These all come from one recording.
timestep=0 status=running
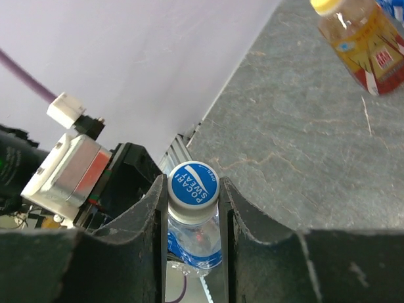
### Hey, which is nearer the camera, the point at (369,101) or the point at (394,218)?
the point at (394,218)

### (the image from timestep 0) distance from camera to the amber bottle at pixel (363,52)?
around 304 millimetres

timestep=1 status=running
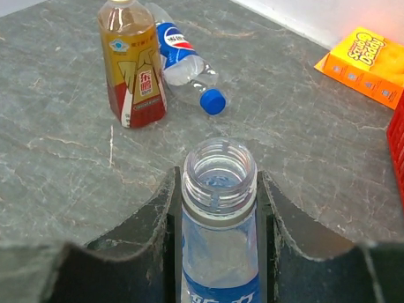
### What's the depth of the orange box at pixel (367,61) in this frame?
around 493 millimetres

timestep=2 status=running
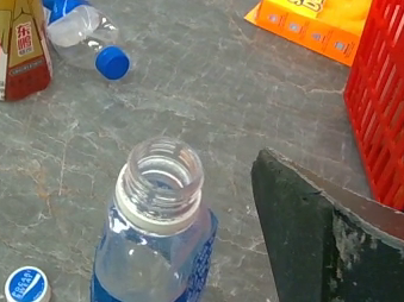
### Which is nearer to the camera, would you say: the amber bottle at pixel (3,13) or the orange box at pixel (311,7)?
the amber bottle

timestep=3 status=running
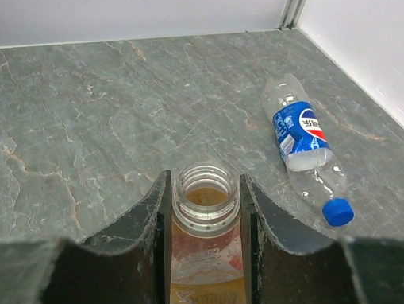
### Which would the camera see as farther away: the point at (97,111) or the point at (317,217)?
the point at (97,111)

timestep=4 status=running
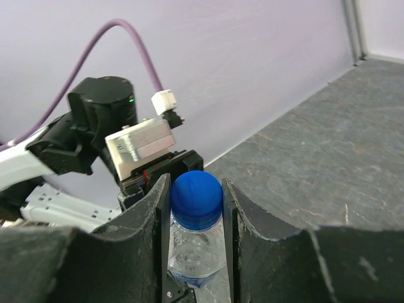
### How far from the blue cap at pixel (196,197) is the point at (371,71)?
around 740 millimetres

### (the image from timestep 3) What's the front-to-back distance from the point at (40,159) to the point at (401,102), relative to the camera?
around 167 millimetres

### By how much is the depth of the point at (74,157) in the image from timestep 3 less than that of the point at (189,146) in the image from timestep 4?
415 millimetres

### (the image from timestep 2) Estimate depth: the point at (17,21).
around 374 millimetres

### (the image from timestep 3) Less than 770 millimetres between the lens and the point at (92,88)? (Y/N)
Y

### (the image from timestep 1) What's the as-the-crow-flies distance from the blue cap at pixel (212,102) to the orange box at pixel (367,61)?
around 250 millimetres

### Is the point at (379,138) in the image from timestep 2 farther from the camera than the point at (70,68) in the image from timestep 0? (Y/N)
N

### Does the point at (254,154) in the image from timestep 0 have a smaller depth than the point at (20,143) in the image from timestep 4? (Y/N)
N

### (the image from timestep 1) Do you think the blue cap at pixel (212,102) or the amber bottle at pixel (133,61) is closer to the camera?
the amber bottle

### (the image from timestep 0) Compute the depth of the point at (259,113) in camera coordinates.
around 565 millimetres

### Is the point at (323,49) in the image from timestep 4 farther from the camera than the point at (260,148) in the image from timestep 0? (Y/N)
Y

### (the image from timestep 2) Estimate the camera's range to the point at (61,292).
around 335 millimetres

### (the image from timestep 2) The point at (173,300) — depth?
around 186 millimetres

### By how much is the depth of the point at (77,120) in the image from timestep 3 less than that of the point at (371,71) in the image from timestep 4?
239 millimetres

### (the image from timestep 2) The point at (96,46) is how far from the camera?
around 456 millimetres

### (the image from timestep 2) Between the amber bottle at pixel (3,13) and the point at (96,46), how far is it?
around 112 millimetres

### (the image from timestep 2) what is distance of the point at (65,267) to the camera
around 346 millimetres

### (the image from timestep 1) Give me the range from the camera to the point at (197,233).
around 141 millimetres

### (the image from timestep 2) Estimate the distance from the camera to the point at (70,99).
around 454 millimetres

